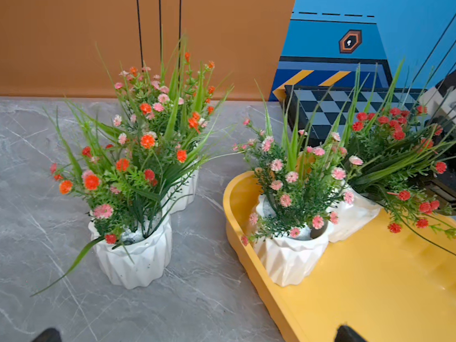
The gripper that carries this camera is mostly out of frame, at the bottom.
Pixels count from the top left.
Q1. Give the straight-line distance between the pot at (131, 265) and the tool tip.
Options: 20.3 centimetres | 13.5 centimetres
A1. 20.3 centimetres

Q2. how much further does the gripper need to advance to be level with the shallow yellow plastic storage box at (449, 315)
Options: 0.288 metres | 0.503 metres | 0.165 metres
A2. 0.165 metres

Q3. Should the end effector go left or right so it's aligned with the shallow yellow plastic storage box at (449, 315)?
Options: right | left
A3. right

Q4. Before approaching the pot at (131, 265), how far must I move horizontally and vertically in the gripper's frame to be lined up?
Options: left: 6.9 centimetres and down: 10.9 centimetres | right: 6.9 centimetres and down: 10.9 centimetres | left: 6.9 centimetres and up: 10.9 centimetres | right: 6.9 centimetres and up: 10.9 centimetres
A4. left: 6.9 centimetres and down: 10.9 centimetres

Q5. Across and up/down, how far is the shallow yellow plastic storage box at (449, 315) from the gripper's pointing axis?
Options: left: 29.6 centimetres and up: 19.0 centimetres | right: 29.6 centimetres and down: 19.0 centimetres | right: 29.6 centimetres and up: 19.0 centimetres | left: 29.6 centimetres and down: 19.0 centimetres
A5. right: 29.6 centimetres and down: 19.0 centimetres

